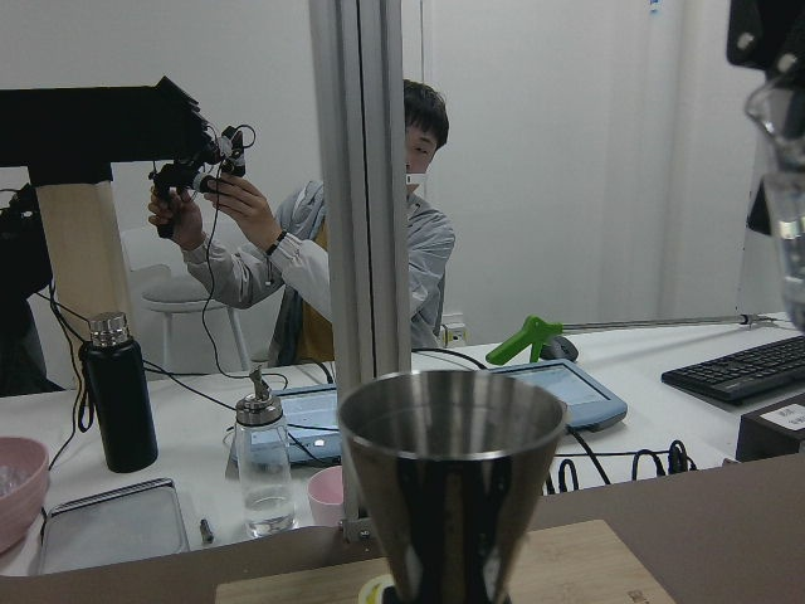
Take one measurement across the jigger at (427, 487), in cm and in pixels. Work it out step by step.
Physical size ≈ 4.3 cm
Edges: (360, 487), (541, 487)
Size in the image = 541 − 360 = 181 px
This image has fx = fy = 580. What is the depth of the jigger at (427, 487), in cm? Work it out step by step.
Depth = focal length × physical size ÷ size in the image = 580 × 4.3 ÷ 181 = 13.8 cm
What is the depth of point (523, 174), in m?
2.528
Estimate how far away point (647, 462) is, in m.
0.806
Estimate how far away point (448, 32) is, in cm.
229.9
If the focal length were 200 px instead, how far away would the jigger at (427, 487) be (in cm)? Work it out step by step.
Depth = focal length × physical size ÷ size in the image = 200 × 4.3 ÷ 181 = 4.8 cm
